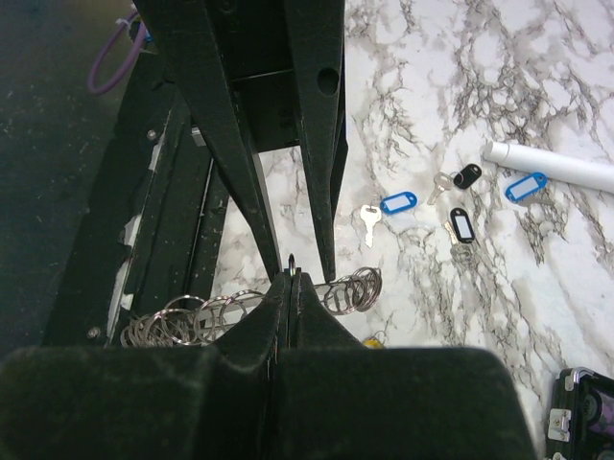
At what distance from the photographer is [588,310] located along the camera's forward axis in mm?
432

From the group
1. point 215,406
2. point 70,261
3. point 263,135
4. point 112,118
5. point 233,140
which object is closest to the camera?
point 215,406

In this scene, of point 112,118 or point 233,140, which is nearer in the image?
point 233,140

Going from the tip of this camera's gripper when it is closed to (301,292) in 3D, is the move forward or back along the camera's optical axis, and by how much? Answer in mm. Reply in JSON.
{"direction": "back", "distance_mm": 27}

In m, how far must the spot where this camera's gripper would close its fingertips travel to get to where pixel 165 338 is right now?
0.283

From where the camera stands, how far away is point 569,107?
1.827 ft

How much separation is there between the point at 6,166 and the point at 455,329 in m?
0.539

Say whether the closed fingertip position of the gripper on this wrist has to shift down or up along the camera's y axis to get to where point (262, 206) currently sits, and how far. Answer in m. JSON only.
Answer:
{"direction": "up", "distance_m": 0.030}

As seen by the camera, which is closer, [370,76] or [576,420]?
[576,420]

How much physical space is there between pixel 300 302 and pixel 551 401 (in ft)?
1.329

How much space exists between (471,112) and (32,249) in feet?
1.885

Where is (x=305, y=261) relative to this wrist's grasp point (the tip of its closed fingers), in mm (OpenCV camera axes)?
(2, 13, 273)

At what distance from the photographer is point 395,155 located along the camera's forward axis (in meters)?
0.490

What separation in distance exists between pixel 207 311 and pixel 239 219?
0.109 meters

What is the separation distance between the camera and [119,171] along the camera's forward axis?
44.0cm

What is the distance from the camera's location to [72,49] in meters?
0.504

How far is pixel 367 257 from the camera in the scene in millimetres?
431

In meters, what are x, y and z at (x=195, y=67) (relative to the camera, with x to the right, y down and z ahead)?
(-0.039, -0.057, 0.129)

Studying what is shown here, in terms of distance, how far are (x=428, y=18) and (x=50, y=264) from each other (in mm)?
635

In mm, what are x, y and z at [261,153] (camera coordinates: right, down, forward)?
(-60, -98, 471)

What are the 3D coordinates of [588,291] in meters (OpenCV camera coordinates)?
(0.331, 0.071, 0.441)

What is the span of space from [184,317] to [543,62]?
64.7 centimetres

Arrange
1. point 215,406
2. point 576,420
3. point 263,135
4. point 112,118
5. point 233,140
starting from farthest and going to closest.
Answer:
point 112,118
point 576,420
point 263,135
point 233,140
point 215,406

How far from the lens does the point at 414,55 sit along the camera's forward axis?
0.567 meters

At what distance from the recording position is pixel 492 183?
0.488 meters

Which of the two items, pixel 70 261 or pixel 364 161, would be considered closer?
pixel 70 261

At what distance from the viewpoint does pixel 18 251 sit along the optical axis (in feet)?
1.287
